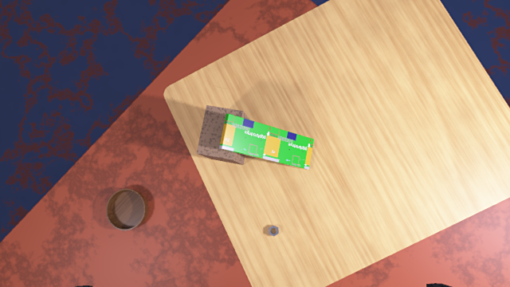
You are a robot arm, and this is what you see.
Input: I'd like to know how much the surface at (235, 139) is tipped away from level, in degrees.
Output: 41 degrees.
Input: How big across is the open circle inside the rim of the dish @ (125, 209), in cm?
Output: 5.5 centimeters.
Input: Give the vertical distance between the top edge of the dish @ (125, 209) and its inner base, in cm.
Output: 1.3 centimeters.
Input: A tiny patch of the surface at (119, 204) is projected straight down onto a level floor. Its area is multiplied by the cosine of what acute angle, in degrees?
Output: 0 degrees.
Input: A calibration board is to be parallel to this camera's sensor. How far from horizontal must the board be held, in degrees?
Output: 11 degrees.
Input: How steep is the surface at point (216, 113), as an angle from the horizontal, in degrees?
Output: 0 degrees.
